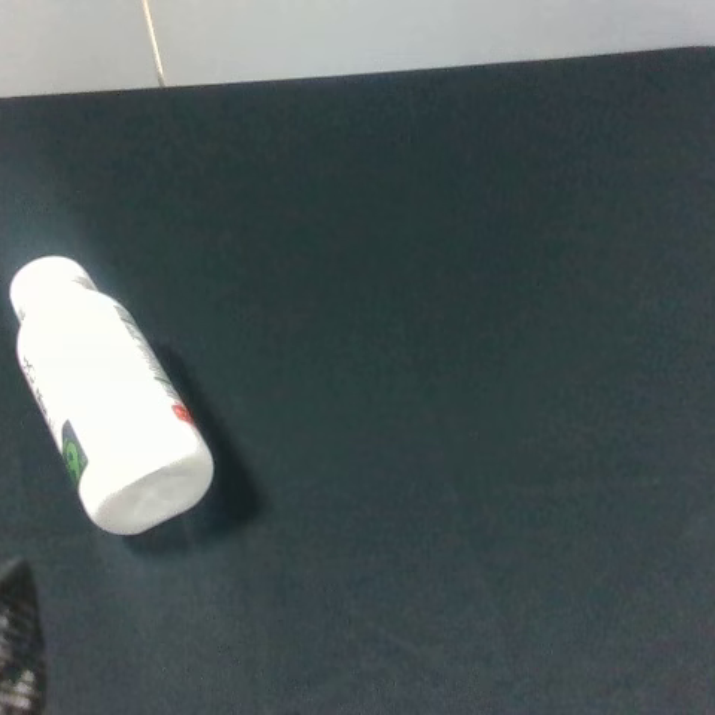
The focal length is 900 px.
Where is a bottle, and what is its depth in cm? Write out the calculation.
Location: (137, 461)
Endpoints: (45, 417), (156, 362)
Size in the image = sqrt((156 - 45)^2 + (417 - 362)^2) = 124 px
True size: about 5.3 cm
Distance from the camera = focal length * true size / size in the image = 900 * 5.3 / 124 = 38.5 cm
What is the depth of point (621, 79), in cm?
62.4
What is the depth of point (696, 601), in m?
0.375
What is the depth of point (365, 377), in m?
0.457
